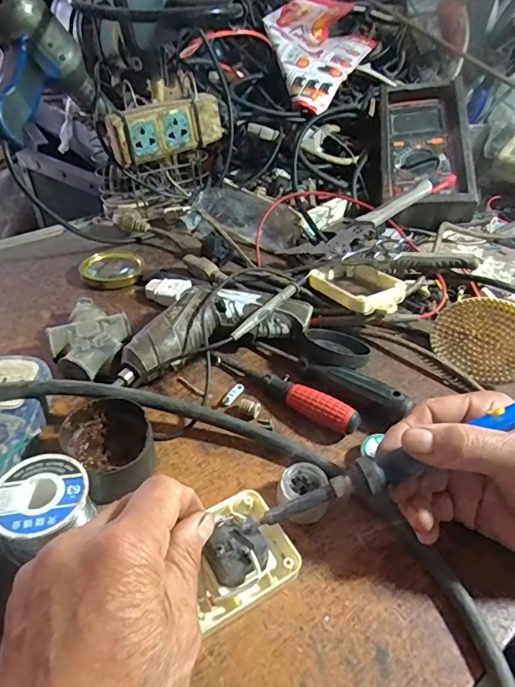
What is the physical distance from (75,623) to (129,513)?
4.5 cm

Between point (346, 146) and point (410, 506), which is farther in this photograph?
point (346, 146)

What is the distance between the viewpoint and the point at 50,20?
1.440 ft

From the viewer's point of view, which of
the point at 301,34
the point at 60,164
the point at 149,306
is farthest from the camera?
the point at 60,164

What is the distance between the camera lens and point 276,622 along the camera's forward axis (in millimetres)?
257

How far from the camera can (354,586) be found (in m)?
0.273

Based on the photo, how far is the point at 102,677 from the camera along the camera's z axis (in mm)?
165

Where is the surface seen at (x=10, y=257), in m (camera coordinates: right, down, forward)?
(-0.292, -0.102, 0.543)

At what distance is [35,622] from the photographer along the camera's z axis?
180mm

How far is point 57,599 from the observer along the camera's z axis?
0.180 m

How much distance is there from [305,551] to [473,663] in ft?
0.339

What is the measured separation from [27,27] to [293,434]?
1.456 feet

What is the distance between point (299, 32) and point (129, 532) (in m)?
0.821

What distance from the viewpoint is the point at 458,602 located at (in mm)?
260

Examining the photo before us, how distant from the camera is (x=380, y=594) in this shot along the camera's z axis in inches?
10.64

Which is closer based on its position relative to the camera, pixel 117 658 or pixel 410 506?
pixel 117 658

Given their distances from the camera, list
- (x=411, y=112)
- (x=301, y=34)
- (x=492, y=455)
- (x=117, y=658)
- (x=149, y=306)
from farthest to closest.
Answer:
(x=301, y=34) > (x=411, y=112) > (x=149, y=306) > (x=492, y=455) > (x=117, y=658)

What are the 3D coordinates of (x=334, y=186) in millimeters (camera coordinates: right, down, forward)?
(99, -203, 593)

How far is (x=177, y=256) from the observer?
55.4 cm

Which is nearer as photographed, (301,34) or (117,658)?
(117,658)

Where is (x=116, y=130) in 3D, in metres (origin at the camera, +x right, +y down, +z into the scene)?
(-0.157, -0.238, 0.512)

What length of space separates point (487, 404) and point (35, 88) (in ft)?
1.598

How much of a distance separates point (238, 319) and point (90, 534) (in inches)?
9.76
